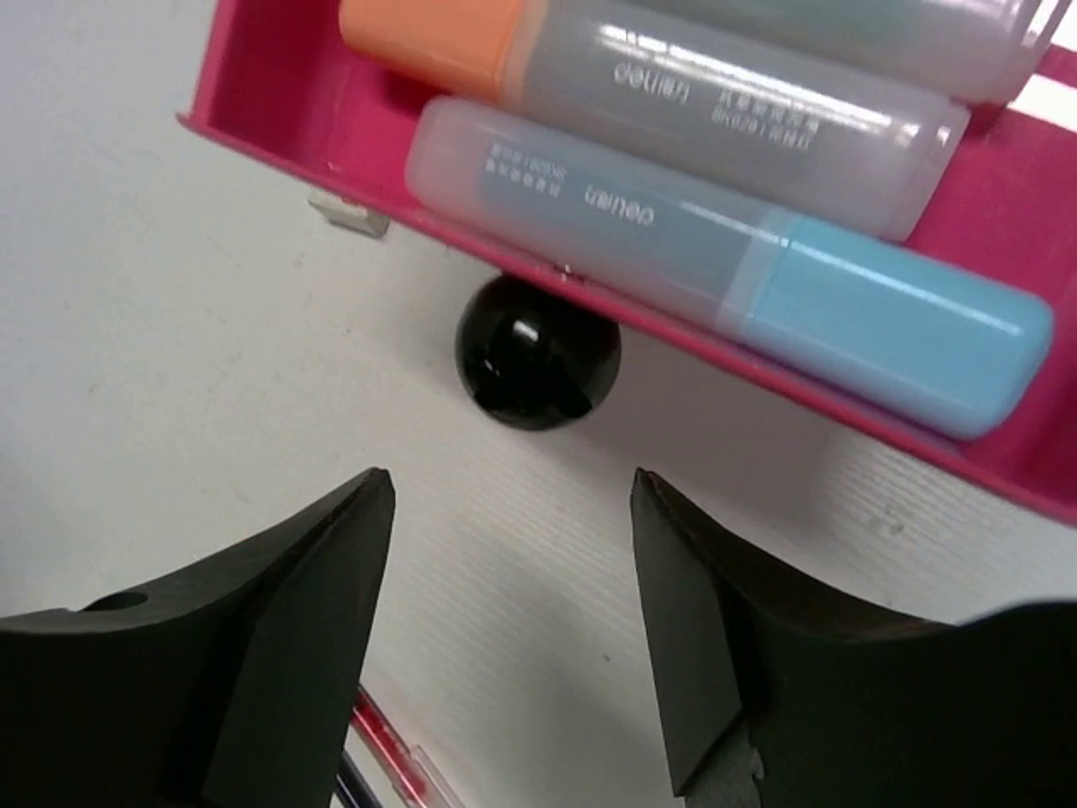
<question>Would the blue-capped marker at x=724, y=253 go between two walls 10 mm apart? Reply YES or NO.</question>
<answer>NO.</answer>
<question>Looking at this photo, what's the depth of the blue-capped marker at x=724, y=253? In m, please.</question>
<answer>Somewhere near 0.104 m.</answer>
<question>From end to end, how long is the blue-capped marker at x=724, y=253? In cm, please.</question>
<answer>11.2 cm, roughly.</answer>
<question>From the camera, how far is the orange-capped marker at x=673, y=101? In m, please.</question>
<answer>The depth is 0.108 m.</answer>
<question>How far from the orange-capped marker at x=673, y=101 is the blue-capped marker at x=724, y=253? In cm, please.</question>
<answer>That's roughly 2.7 cm.</answer>
